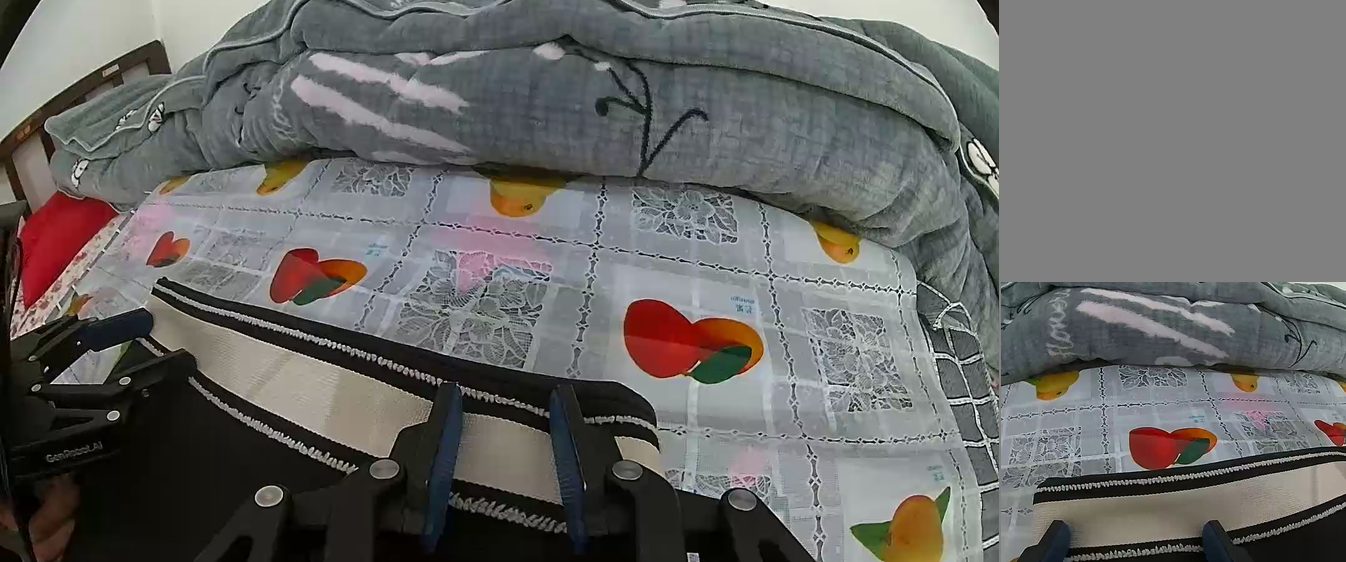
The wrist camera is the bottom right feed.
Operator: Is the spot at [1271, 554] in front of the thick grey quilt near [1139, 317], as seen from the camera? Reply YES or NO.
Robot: YES
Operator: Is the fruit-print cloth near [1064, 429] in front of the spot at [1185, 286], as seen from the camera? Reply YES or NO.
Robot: YES
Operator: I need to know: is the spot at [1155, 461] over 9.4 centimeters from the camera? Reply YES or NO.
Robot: YES
